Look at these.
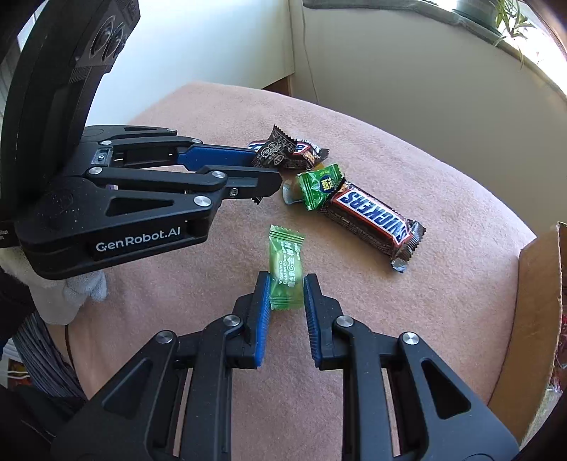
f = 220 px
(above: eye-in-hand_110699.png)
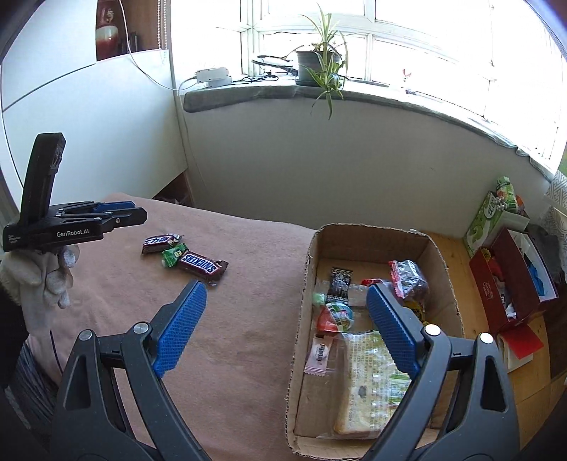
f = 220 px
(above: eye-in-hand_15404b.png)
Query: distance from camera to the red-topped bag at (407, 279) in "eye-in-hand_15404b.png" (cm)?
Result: 21.6 cm.
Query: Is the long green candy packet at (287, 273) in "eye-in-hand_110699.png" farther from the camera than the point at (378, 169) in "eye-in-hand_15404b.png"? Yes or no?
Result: No.
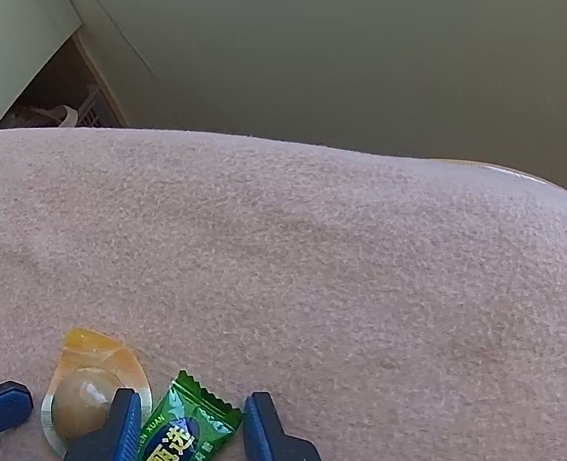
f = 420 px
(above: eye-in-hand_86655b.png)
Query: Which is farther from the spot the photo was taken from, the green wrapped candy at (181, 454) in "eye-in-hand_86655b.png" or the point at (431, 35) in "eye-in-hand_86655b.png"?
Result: The point at (431, 35) in "eye-in-hand_86655b.png".
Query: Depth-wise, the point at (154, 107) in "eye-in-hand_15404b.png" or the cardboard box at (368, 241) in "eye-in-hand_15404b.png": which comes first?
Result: The cardboard box at (368, 241) in "eye-in-hand_15404b.png".
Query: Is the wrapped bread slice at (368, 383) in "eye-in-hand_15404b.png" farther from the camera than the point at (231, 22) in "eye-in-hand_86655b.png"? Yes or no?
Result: No.
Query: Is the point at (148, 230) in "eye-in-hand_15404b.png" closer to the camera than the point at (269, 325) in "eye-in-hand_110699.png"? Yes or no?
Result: No.
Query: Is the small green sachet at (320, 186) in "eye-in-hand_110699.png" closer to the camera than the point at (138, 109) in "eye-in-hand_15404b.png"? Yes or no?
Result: Yes.
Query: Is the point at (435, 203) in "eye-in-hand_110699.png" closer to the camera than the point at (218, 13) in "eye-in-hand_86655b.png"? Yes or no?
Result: Yes.
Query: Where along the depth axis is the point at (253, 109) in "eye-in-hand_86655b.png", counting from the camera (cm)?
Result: 65.4 cm.
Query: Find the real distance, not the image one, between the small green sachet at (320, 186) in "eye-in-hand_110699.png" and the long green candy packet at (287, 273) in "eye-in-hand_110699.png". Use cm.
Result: 6.5 cm.
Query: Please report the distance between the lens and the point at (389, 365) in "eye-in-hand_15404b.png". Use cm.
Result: 15.4 cm.
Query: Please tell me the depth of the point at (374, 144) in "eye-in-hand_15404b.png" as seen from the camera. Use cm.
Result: 58.4 cm.
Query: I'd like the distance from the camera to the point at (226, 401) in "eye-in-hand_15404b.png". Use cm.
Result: 16.3 cm.
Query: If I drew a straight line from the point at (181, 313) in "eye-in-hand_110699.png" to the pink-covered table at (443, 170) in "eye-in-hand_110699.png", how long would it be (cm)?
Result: 25.9 cm.
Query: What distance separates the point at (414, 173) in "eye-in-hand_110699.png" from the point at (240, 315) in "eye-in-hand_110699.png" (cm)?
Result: 18.5 cm.
